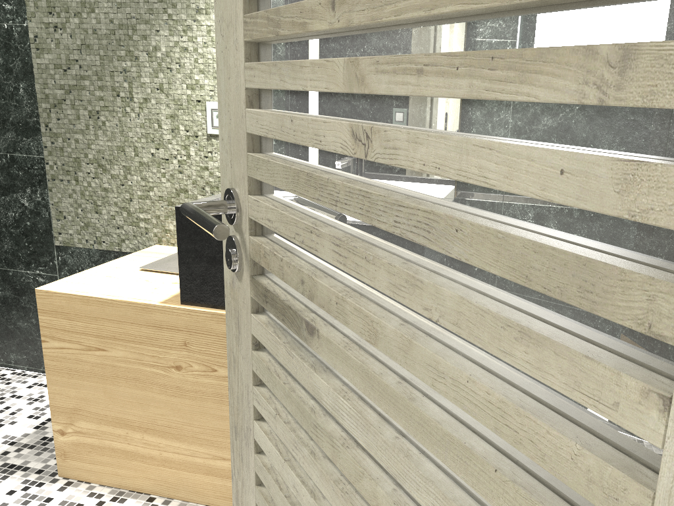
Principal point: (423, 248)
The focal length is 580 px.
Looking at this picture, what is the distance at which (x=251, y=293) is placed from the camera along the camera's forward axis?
3.06ft

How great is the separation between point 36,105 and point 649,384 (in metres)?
2.90

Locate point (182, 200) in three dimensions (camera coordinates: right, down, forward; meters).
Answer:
(-1.03, -0.21, 2.46)

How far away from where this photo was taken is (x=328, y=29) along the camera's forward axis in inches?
24.8

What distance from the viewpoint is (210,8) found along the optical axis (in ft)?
7.34

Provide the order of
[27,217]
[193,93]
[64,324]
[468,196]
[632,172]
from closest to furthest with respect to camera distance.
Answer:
[632,172] → [468,196] → [64,324] → [193,93] → [27,217]

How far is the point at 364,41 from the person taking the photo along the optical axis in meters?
0.61

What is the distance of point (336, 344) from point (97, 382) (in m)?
1.67

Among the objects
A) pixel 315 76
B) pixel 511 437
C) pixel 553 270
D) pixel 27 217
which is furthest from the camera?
pixel 27 217

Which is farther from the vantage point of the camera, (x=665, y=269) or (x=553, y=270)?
(x=553, y=270)

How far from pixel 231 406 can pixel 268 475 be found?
0.20 metres

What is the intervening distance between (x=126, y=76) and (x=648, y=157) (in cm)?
253

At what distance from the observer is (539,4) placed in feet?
1.32

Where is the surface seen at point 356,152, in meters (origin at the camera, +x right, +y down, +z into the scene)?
(-0.07, -0.10, 0.60)

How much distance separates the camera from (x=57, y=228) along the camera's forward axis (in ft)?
8.60

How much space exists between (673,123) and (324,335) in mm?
502

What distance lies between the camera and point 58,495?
2022 mm

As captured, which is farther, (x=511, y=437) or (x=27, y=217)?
(x=27, y=217)

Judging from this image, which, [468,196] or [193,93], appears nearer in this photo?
[468,196]

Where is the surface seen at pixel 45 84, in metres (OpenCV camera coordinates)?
(-1.61, -0.70, 2.46)

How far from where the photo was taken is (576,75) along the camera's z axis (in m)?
0.36

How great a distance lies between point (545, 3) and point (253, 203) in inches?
23.8

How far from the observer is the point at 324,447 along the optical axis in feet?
2.48
